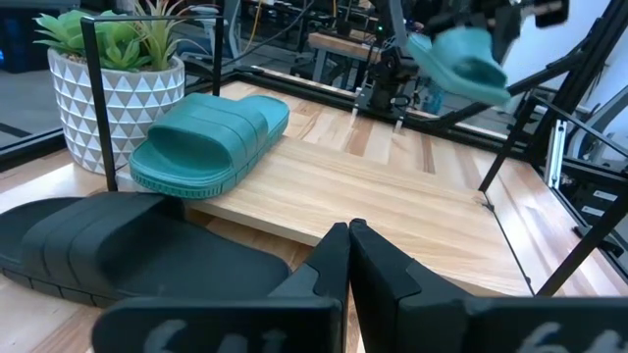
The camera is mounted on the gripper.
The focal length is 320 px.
distance from camera to the spot at [128, 243]? Use a full sentence.
The photo places the spot at [128, 243] at a depth of 23.4 centimeters.

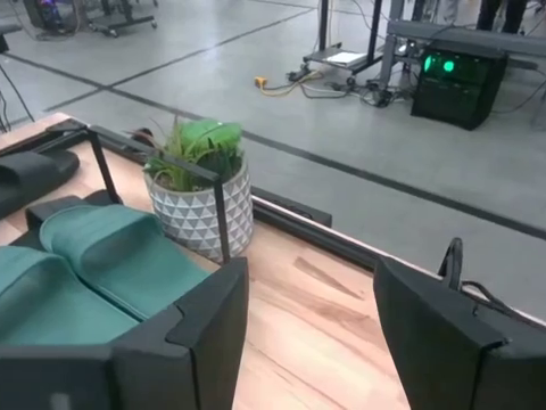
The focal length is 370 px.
distance from camera to the spot at [188, 280]? Use a full sentence.
The photo places the spot at [188, 280] at a depth of 39.1 centimeters.

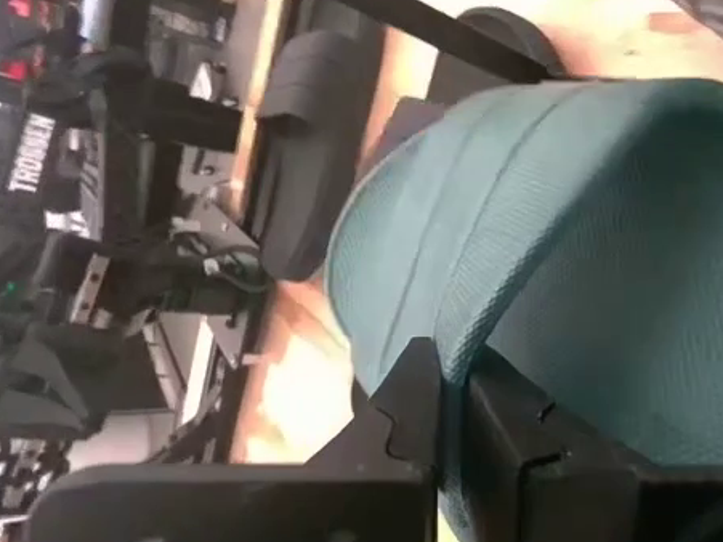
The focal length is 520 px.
distance from camera to the spot at [230, 5]? Use a full sentence.
The photo places the spot at [230, 5] at a depth of 365.8 centimeters.

